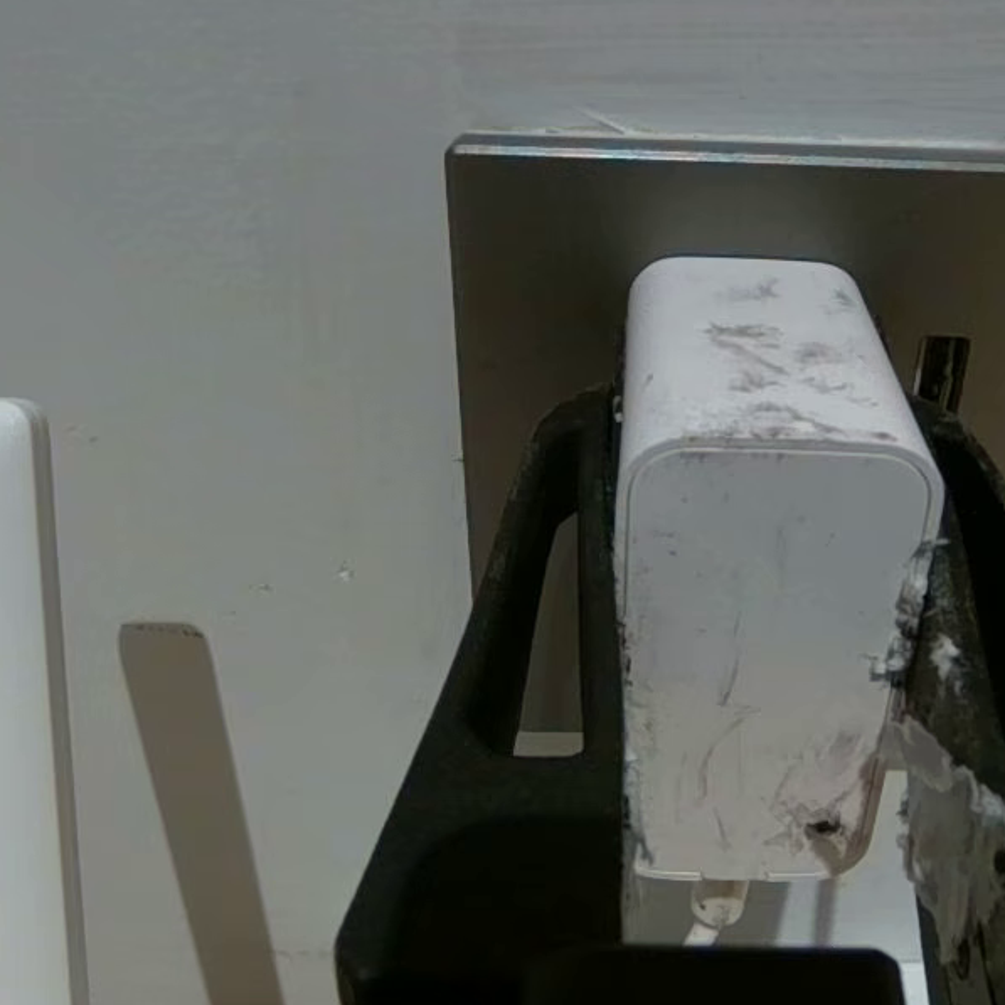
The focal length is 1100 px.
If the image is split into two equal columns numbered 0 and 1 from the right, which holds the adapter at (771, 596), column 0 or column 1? column 0
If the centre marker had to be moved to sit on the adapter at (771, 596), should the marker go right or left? right
